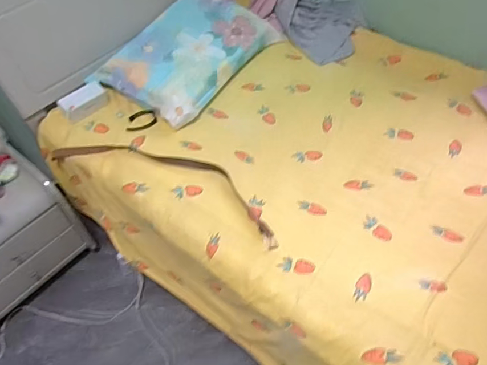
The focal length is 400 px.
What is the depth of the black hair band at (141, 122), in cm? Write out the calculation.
Edge pixels: (127, 126), (157, 121)
Actual size: about 10.4 cm
Apparent size = sqrt((157 - 127)^2 + (126 - 121)^2) = 30 px
Distance = focal length * actual size / apparent size = 400 * 10.4 / 30 = 138.7 cm
